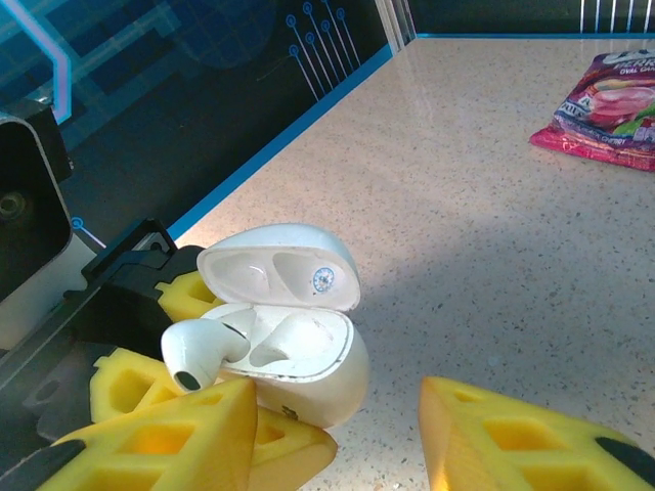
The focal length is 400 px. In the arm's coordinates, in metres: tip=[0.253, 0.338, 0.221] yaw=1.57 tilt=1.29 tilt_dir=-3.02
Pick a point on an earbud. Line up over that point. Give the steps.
Earbud: at (197, 345)
Going straight down, the gripper lands at: (334, 398)
Offset right in the image ~ -0.020 m
Offset up in the image ~ 0.004 m
Image right, in the arm's axes = (cos(yaw), sin(yaw)) = (cos(1.57), sin(1.57)) = (0.001, 1.000)
Image up, in the arm's axes = (-sin(yaw), cos(yaw)) = (-1.000, 0.001)
Move = offset right * image right + offset up * image up = -0.020 * (0.001, 1.000) + 0.004 * (-1.000, 0.001) = (-0.004, -0.020) m
Goal = tip + move = (0.253, 0.338) + (-0.004, -0.020) = (0.249, 0.318) m
Length of the move = sqrt((-0.004)**2 + (-0.020)**2) = 0.02040 m
Lined up to begin with (within 0.02 m)? 0.02040 >= 0.02, so no
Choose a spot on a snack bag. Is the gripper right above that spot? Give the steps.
Snack bag: at (604, 122)
Going straight down, the gripper lands at: (334, 398)
Offset right in the image ~ 0.200 m
Offset up in the image ~ 0.297 m
Image right, in the arm's axes = (cos(yaw), sin(yaw)) = (cos(1.57), sin(1.57)) = (0.001, 1.000)
Image up, in the arm's axes = (-sin(yaw), cos(yaw)) = (-1.000, 0.001)
Move = offset right * image right + offset up * image up = 0.200 * (0.001, 1.000) + 0.297 * (-1.000, 0.001) = (-0.297, 0.200) m
Goal = tip + move = (0.253, 0.338) + (-0.297, 0.200) = (-0.044, 0.538) m
Length of the move = sqrt((-0.297)**2 + 0.200**2) = 0.358 m
Lined up (within 0.02 m)? 0.358 >= 0.02, so no
